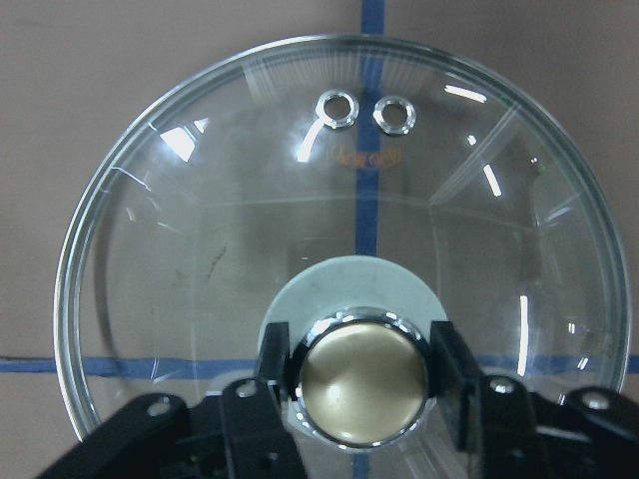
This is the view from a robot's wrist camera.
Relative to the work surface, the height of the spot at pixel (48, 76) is 0 millimetres.
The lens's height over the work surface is 209 millimetres.
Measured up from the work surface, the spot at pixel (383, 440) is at 88 millimetres.
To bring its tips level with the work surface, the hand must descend 58 millimetres.
